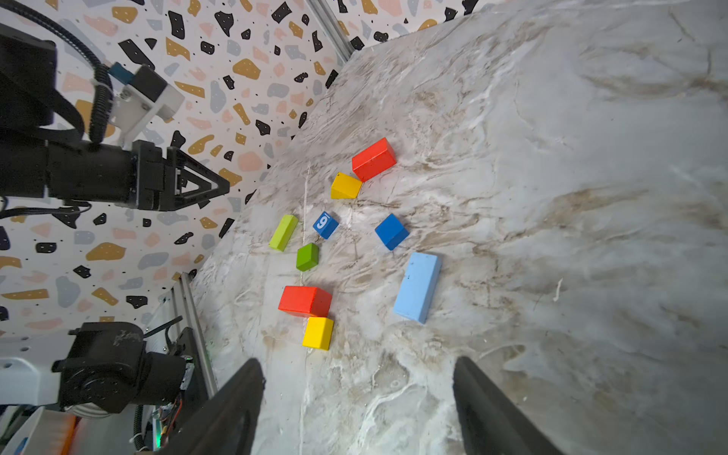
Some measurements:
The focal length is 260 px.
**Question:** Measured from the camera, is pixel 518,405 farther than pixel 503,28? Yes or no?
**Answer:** no

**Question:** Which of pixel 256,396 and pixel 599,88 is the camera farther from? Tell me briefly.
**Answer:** I'd go with pixel 599,88.

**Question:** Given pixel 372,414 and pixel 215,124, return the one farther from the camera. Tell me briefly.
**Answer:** The more distant is pixel 215,124.

